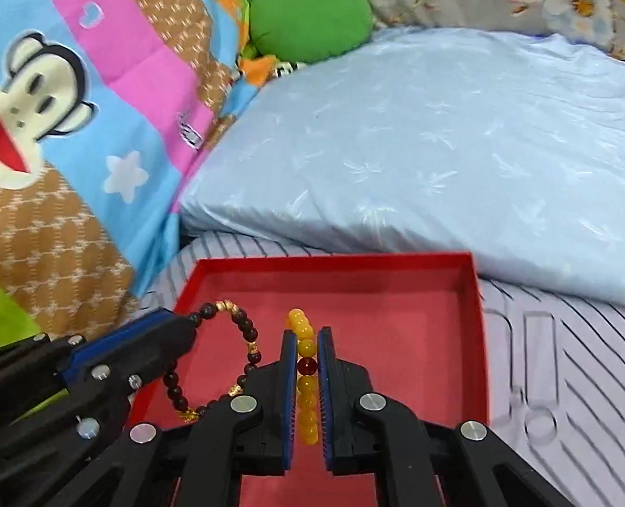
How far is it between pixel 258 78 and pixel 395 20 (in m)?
0.485

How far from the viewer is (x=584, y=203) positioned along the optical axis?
238mm

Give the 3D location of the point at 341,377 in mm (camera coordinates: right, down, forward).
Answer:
(9, 37, 92)

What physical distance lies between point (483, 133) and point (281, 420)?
0.400m

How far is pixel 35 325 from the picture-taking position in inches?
10.15

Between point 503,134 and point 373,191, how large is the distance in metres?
0.199

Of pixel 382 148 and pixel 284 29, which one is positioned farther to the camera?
pixel 284 29

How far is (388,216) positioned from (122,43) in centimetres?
44.1

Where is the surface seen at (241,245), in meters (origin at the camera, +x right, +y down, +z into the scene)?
(-0.080, -0.009, 0.363)

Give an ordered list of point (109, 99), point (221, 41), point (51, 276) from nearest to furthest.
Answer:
point (51, 276) → point (109, 99) → point (221, 41)

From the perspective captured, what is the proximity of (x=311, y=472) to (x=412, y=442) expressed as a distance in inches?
6.44

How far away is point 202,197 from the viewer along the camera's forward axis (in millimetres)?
395

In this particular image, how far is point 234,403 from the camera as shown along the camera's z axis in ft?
0.254

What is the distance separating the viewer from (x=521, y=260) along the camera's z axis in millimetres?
228

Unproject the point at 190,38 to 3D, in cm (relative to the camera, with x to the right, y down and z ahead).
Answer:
(-19.6, -35.3, 41.9)

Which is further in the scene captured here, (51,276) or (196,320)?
(51,276)

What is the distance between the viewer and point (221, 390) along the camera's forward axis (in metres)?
0.246

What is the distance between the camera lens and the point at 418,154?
1.128ft

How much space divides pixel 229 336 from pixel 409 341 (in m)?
0.157

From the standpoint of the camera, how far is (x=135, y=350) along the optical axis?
0.351 feet

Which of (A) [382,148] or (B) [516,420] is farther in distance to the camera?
(A) [382,148]

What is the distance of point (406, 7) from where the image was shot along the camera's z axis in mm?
700

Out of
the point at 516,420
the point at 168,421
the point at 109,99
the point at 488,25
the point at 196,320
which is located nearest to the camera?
the point at 196,320
